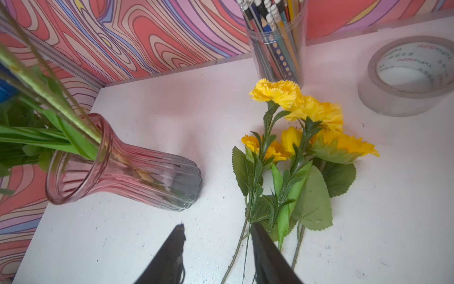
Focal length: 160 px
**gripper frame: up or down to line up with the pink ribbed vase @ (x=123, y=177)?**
Down

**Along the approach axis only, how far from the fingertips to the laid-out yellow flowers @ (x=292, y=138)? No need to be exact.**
16 centimetres

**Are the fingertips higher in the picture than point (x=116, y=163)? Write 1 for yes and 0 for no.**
0

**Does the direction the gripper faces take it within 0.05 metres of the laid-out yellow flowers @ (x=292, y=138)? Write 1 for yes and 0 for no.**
0

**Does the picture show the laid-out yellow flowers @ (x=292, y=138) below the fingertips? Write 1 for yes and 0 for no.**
0

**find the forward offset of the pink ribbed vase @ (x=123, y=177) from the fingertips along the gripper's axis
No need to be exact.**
10 centimetres

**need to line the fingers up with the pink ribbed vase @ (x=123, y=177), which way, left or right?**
Left

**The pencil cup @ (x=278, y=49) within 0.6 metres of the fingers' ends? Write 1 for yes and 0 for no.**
1

